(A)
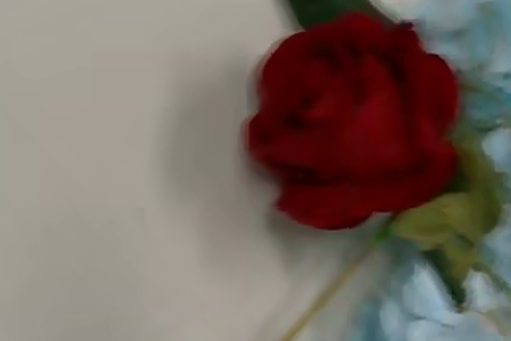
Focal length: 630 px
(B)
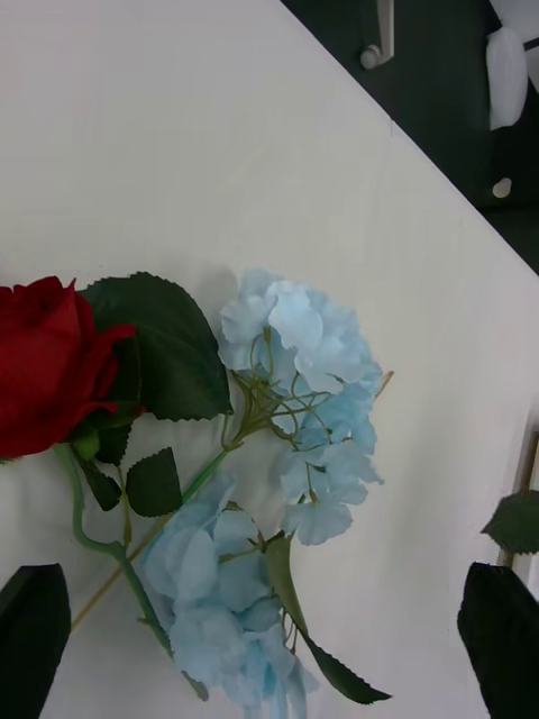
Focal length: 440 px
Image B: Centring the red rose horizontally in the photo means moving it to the right.
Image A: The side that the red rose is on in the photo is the right.
